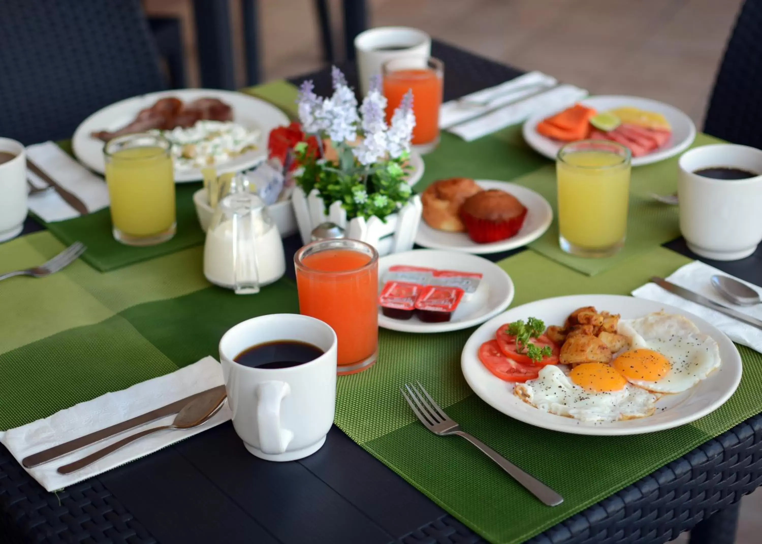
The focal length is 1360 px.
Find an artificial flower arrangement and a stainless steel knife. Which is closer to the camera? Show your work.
Artificial flower arrangement: at (356, 164), depth: about 127.5 cm
Stainless steel knife: at (108, 431), depth: about 107.2 cm
Comparison: 107.2 < 127.5
Closer to the camera: stainless steel knife
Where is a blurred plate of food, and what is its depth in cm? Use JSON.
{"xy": [186, 129], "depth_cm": 155.5}
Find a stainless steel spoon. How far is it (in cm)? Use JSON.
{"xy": [180, 421], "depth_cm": 108.2}
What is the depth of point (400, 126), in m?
1.205
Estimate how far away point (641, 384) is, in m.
1.093
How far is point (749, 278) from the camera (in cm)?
126.3
